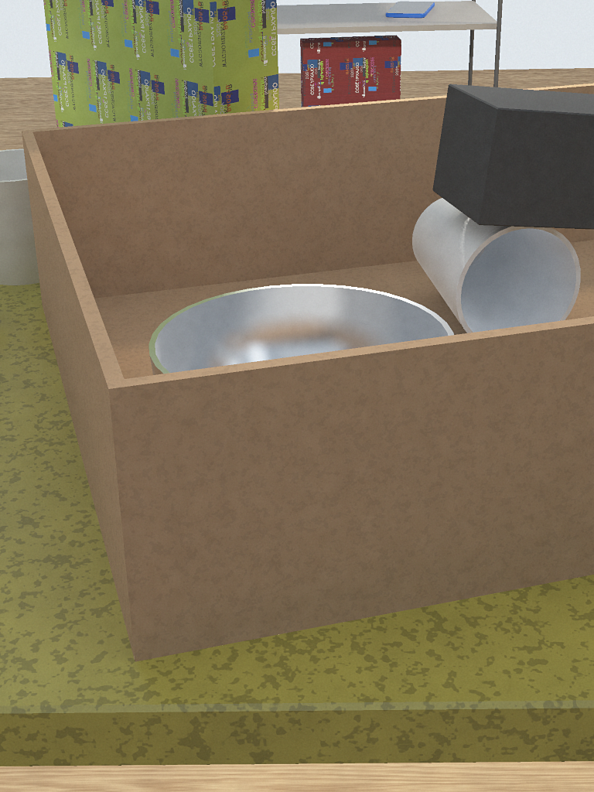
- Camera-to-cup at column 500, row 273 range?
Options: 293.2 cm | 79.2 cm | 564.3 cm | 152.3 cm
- 79.2 cm
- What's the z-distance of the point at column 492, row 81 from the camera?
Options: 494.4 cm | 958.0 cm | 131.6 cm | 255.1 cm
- 494.4 cm
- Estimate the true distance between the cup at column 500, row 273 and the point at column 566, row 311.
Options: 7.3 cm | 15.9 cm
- 7.3 cm
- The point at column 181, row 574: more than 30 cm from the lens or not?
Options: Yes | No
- Yes
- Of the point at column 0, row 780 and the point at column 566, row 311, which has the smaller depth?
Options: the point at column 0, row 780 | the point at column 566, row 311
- the point at column 566, row 311
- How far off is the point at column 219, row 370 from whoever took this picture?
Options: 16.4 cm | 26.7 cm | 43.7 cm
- 43.7 cm
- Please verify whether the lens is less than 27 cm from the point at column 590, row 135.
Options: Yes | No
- No
